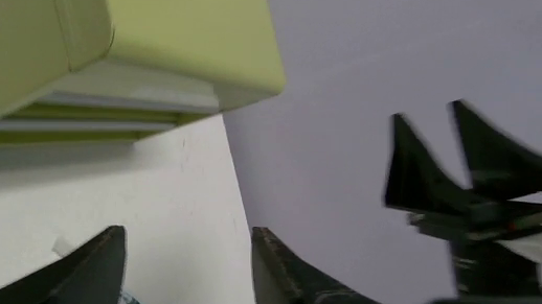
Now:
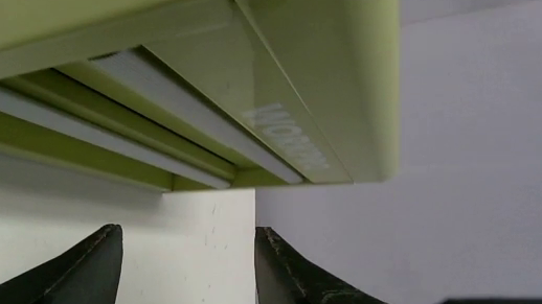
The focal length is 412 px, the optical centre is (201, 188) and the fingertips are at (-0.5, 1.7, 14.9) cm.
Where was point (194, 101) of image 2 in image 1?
[118, 98]
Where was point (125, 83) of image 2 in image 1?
[69, 101]
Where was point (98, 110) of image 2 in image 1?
[68, 111]
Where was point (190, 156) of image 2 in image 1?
[141, 117]
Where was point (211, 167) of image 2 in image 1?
[158, 118]
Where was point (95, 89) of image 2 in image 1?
[58, 105]
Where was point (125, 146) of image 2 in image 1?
[94, 124]
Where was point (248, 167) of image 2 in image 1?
[184, 110]
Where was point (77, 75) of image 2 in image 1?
[42, 103]
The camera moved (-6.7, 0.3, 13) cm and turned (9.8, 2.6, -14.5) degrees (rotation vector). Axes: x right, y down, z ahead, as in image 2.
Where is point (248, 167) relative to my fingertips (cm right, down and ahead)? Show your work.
Same point in image 1: (184, 110)
Lens distortion: small
Without the rotation = (184, 110) rotated by (-9.8, -2.6, 14.5) degrees = (177, 177)
Shift in x = 177 − 248 = -71 px
Pixels from centre = 177 − 201 = -24 px
Depth = (focal length × move right − pixels from centre × move ahead) ÷ shift = (412 × (-6.7) − (-24) × 13) ÷ (-71) = (-2760.4 − (-312)) ÷ (-71) = -2448.4 ÷ (-71) = 34.5 cm
Right of the camera = (x − centre x) × depth ÷ focal length = (248 − 201) × 34.5 ÷ 412 = 3.9 cm
Down from the camera = (y − centre y) × depth ÷ focal length = (167 − 188) × 34.5 ÷ 412 = -1.8 cm
From the fingertips = (right, down, depth) − fingertips = (3.9, -1.8, 34.5) − (-0.5, 1.7, 14.9) = (4.4, -3.5, 19.6) cm
Between the fingers? no
